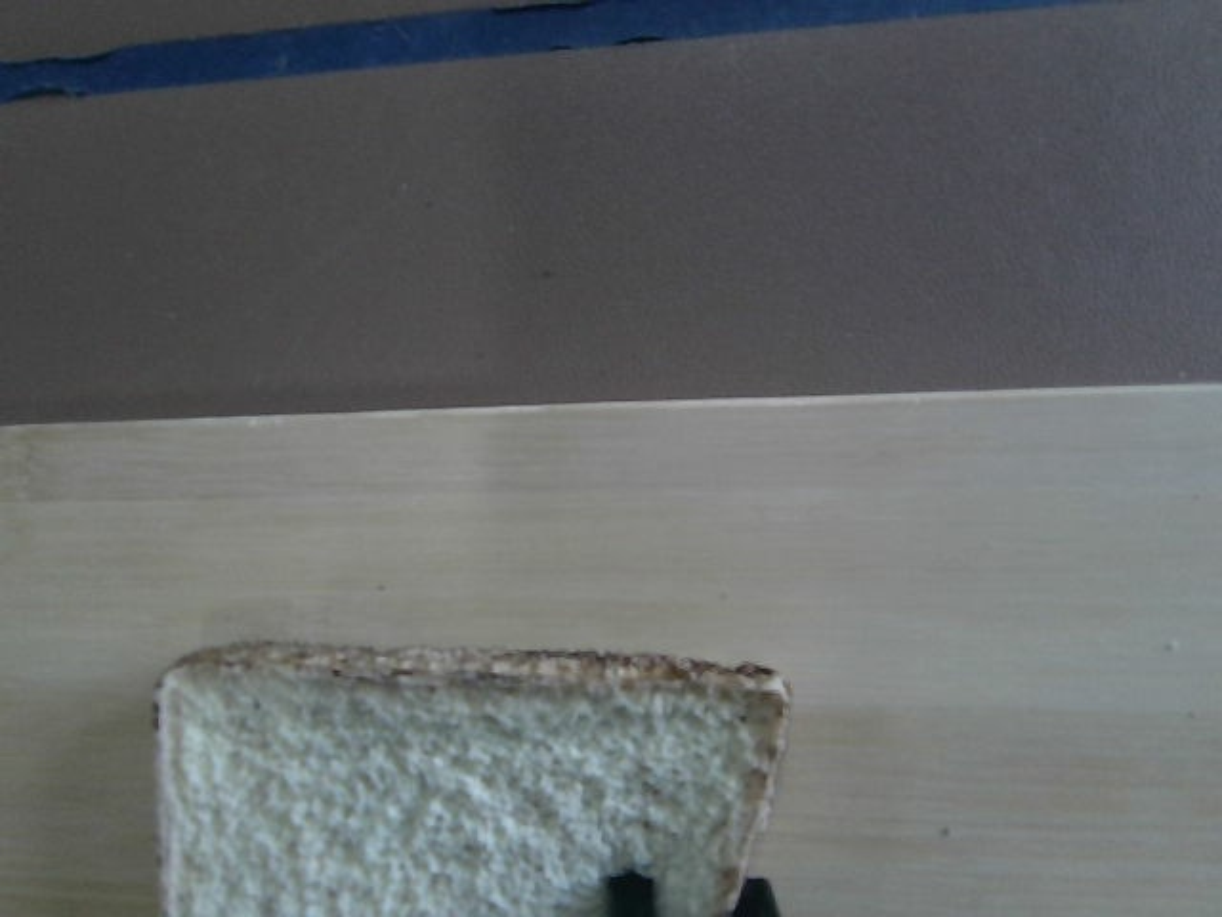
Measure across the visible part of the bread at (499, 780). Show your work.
Actual size ≈ 10.9 cm
Edge pixels: (159, 780), (772, 780)
Size in the image = 772 - 159 = 613 px
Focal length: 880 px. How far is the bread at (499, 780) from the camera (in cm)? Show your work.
Distance = focal length × actual size / size in the image = 880 × 10.9 / 613 = 15.6 cm
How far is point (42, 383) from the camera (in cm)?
19.5
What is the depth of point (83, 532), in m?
0.175
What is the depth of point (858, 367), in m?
0.170
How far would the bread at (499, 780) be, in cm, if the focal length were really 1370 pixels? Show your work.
Distance = focal length × actual size / size in the image = 1370 × 10.9 / 613 = 24.4 cm
